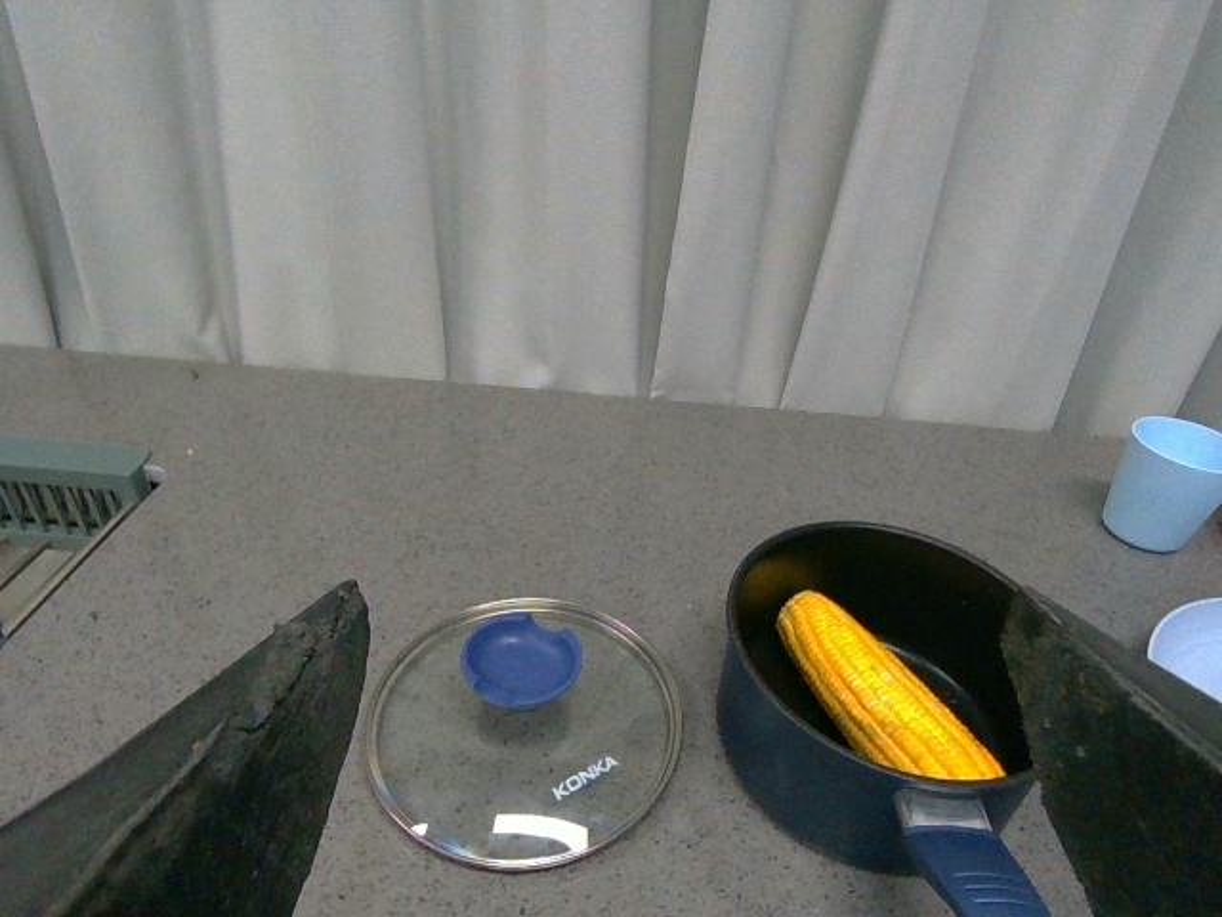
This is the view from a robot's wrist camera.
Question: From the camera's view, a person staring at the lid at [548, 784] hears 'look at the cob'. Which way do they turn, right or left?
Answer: right

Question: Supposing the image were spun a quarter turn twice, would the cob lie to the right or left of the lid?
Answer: left

